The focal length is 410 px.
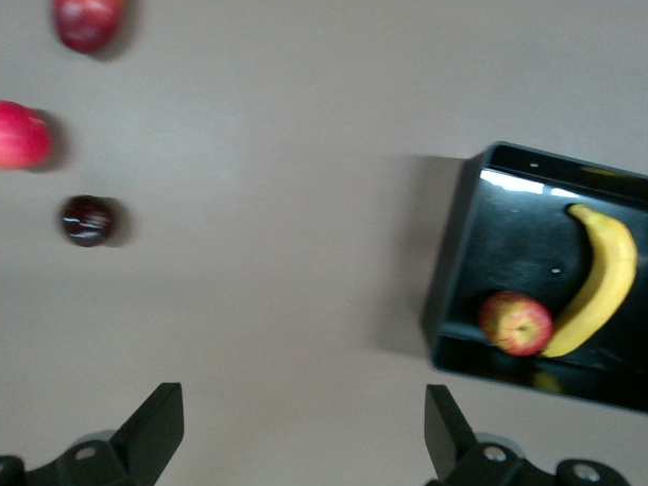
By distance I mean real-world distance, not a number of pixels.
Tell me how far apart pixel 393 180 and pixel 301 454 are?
1.262 feet

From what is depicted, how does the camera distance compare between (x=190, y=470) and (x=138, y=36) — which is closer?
(x=138, y=36)

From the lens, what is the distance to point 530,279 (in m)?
0.511

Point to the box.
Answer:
[464, 258]

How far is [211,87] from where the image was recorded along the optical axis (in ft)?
1.603

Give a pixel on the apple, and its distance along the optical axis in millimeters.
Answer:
(513,323), 450 millimeters

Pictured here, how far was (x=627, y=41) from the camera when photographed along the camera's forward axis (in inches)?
18.60

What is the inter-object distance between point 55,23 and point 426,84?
1.344 feet

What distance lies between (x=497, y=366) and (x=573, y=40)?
38.8 centimetres

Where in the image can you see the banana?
(602,283)

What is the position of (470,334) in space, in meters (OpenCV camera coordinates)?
(0.188, 0.118, 0.523)

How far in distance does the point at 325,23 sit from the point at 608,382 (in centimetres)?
54.6

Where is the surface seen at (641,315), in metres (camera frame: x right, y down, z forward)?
(0.405, 0.093, 0.513)

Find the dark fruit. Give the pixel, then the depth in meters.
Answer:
(87, 220), 0.465 meters

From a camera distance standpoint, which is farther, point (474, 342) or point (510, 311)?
point (474, 342)

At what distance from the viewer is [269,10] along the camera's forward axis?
47.7 centimetres

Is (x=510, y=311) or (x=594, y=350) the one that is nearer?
(x=510, y=311)

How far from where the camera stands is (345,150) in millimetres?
496

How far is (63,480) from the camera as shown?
9.5 cm

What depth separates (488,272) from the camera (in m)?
0.511

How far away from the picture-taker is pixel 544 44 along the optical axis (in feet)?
1.558
